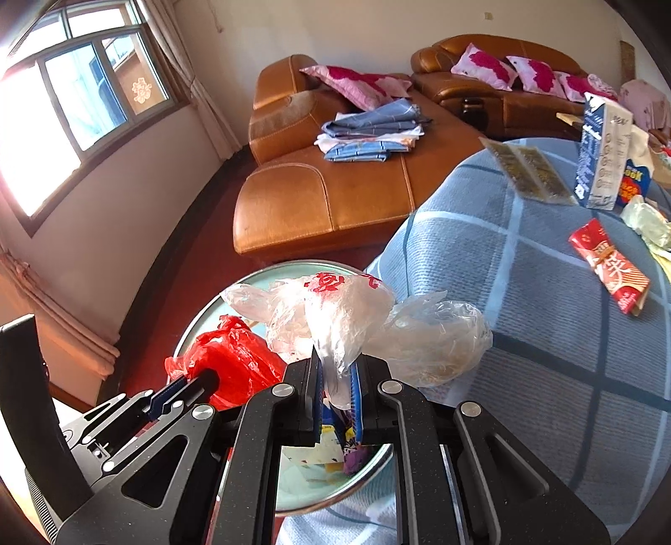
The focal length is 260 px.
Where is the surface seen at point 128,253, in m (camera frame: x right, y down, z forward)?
(-1.224, -0.130, 1.209)

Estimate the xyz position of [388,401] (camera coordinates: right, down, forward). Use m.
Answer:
(0.018, 0.040, 0.073)

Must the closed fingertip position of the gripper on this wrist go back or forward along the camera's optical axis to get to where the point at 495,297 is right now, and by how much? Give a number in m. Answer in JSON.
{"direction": "forward", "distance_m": 0.021}

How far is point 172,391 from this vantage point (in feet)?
0.449

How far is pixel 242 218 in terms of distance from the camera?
86.2 centimetres

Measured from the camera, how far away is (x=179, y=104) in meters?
1.598

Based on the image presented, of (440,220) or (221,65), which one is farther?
(221,65)

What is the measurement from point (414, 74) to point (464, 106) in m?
0.814

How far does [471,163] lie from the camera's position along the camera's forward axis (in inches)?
10.19

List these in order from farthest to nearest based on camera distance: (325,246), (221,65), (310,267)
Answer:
(221,65) > (325,246) > (310,267)

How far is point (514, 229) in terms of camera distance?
0.181 meters

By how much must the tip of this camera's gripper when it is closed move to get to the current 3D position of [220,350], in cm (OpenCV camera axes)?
(-7.9, 1.6, 3.6)

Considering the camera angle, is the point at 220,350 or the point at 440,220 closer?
the point at 220,350

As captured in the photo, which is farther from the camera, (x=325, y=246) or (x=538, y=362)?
(x=325, y=246)

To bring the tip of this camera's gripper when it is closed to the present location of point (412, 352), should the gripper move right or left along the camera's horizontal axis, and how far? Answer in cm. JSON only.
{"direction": "right", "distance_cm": 3.8}

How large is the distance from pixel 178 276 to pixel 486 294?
164.1 cm

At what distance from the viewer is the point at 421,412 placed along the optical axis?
0.211 feet

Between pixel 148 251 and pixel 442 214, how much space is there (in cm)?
173.1

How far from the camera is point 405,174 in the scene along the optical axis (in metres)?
0.724

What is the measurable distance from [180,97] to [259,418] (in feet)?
8.610

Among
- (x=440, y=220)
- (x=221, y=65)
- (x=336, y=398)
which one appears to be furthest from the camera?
(x=221, y=65)

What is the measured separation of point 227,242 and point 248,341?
1.436 metres

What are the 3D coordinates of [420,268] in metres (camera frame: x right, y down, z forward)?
(0.069, -0.005, 0.193)

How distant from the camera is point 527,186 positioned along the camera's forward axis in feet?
0.680

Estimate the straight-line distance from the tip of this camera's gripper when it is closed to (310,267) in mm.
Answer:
121

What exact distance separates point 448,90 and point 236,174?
1.943 metres

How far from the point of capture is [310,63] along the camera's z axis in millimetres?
1229
